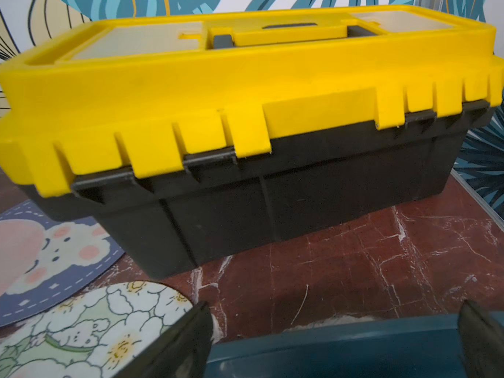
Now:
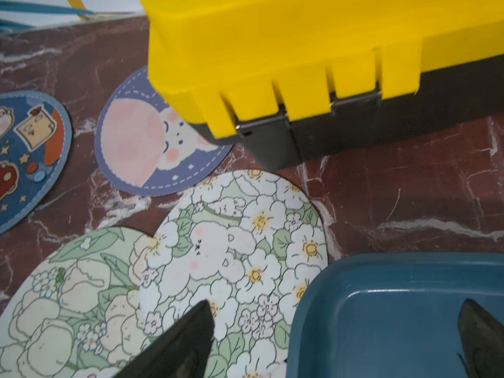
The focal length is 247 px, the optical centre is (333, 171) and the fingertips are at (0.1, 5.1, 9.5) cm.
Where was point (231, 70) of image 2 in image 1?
[71, 124]
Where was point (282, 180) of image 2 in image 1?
[168, 289]
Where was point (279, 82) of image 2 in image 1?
[122, 136]
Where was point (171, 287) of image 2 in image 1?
out of view
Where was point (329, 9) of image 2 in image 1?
[175, 81]
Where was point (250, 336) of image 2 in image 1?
out of view
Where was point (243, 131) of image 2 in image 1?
[79, 188]
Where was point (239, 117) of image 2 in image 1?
[74, 171]
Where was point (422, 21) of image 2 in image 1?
[263, 94]
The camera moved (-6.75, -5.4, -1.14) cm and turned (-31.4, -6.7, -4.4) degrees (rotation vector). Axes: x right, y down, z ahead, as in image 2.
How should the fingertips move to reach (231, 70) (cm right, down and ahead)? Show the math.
Same point in image 1: (71, 124)
Lens distortion: small
Corrected for the turn = (71, 124) rotated by (31.4, 6.7, 4.4) degrees = (66, -60)
Disparity in x = 66 - 231 = -165 px
Pixels from centre = 66 - 333 = -267 px
Depth = (focal length * move right - pixels from centre * move ahead) / disparity = (247 * (-6.75) - (-267) * (-1.14)) / (-165) = (-1667.25 - 304.38) / (-165) = -1971.63 / (-165) = 11.9 cm
Right of the camera ~ -4.9 cm
Down from the camera ~ -4.6 cm
From the fingertips = (right, down, depth) - fingertips = (-4.9, -4.6, 11.9) - (0.1, 5.1, 9.5) = (-5.0, -9.7, 2.4) cm
Between the fingers? no
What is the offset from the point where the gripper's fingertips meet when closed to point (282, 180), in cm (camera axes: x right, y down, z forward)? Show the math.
Same point in image 1: (168, 289)
Lens distortion: small
Corrected for the turn = (168, 289) rotated by (31.4, 6.7, 4.4) degrees = (216, 133)
Disparity in x = 216 - 282 = -66 px
Pixels from centre = 216 - 333 = -117 px
Depth = (focal length * move right - pixels from centre * move ahead) / disparity = (247 * (-6.75) - (-117) * (-1.14)) / (-66) = (-1667.25 - 133.38) / (-66) = -1800.63 / (-66) = 27.3 cm
Right of the camera = (x - centre x) * depth / focal length = (282 - 333) * 27.3 / 247 = -5.6 cm
Down from the camera = (y - centre y) * depth / focal length = (180 - 171) * 27.3 / 247 = 1.0 cm
From the fingertips = (right, down, depth) - fingertips = (-5.6, 1.0, 27.3) - (0.1, 5.1, 9.5) = (-5.7, -4.1, 17.8) cm
Between the fingers? no
